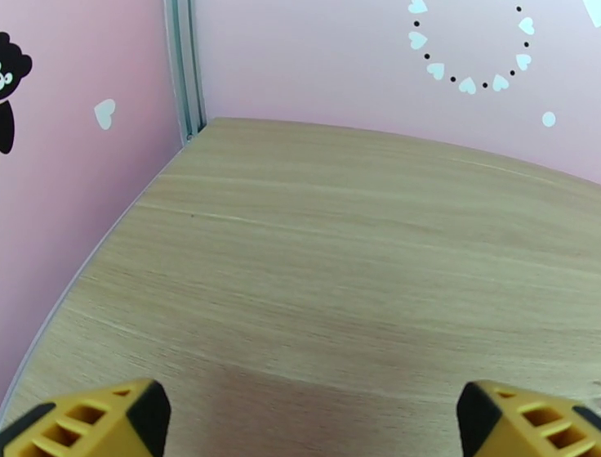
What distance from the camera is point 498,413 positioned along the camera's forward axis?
0.066 meters

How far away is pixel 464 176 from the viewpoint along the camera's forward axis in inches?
13.84

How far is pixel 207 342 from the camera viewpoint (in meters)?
0.210

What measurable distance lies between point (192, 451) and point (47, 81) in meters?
0.336

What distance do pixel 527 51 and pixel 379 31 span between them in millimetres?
194

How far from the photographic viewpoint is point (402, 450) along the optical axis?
15.3cm

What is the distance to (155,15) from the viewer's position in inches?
14.21

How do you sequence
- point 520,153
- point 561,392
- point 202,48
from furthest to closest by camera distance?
point 202,48 → point 520,153 → point 561,392

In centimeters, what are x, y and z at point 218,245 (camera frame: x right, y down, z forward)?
(-6.7, 1.4, 27.6)

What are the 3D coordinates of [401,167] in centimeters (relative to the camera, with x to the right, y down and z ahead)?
(11.1, -6.8, 36.4)

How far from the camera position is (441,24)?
32.9 cm

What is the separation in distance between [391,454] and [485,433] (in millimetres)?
110

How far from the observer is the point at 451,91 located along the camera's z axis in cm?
38.1

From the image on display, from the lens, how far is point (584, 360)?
0.570ft

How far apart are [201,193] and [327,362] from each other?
21.0 cm

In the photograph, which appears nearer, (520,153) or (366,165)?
(366,165)

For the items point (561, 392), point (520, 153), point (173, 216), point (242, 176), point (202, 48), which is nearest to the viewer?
point (561, 392)

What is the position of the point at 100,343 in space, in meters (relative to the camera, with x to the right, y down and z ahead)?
(-0.144, 0.081, 0.203)

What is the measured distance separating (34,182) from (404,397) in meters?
0.352

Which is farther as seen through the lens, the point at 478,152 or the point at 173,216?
the point at 478,152

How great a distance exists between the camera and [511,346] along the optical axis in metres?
0.195

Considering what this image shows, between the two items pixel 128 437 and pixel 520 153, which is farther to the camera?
pixel 520 153

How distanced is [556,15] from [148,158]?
57.3 centimetres
